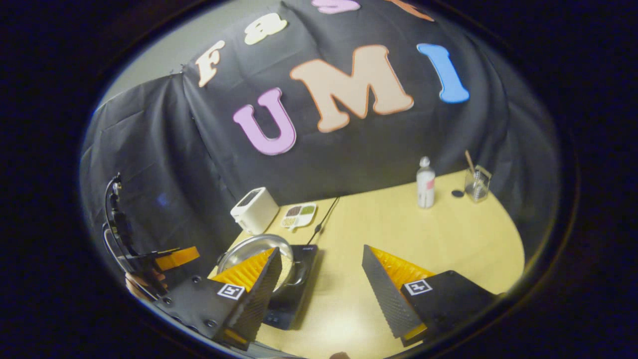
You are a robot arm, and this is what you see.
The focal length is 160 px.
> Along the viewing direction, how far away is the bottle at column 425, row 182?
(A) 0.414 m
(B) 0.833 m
(A) 0.414 m
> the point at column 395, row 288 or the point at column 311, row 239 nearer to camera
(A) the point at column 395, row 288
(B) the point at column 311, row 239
(A) the point at column 395, row 288
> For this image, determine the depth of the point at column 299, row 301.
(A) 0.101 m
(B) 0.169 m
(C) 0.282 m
(C) 0.282 m
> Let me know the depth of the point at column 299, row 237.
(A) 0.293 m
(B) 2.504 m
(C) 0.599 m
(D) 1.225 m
(C) 0.599 m
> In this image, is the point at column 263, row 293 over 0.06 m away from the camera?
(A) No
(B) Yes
(B) Yes
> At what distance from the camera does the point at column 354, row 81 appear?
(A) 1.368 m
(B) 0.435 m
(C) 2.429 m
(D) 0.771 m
(B) 0.435 m
